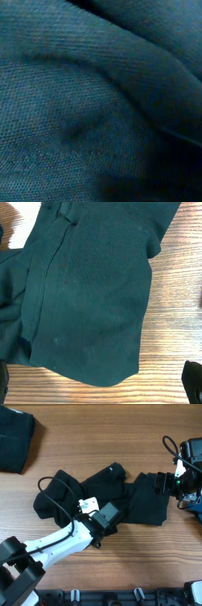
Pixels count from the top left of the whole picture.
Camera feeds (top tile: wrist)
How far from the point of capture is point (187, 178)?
3.33 inches

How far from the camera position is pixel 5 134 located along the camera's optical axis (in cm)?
6.4

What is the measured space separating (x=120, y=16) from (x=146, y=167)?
0.155 feet

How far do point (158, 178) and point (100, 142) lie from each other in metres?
0.03

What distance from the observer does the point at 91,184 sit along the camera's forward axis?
79 mm

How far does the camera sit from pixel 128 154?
79mm

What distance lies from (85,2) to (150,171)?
55 mm

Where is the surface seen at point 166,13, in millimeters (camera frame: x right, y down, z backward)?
(17, -23, -68)

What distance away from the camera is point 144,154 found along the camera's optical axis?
0.08 metres

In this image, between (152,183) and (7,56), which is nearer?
(7,56)

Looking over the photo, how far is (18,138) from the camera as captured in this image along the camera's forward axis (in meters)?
0.07

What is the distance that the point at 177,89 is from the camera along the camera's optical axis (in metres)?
0.07

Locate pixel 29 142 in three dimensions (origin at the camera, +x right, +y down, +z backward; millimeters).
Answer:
(-20, 12, -67)

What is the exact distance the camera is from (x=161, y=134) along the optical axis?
8.1cm

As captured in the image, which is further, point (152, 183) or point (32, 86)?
point (152, 183)

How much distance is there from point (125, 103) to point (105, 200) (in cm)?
3.4

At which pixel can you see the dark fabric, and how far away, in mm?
(56, 92), 66 mm
